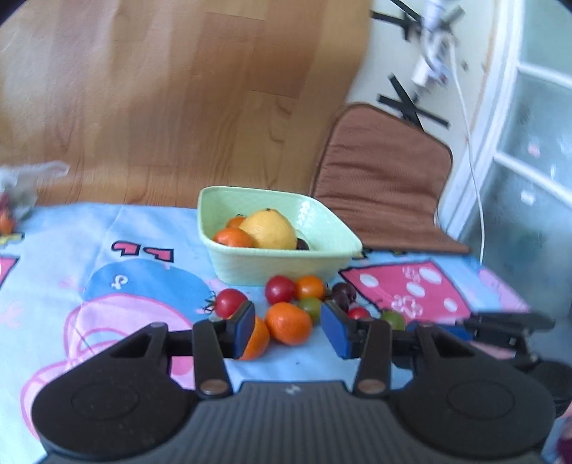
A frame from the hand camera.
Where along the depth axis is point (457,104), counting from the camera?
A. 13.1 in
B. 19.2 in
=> B
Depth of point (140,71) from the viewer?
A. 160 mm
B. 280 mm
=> B
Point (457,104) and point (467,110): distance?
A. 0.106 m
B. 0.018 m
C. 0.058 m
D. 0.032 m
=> C
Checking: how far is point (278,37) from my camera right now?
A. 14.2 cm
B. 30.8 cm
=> B
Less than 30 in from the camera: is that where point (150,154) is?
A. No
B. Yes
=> B
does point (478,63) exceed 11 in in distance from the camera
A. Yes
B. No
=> A
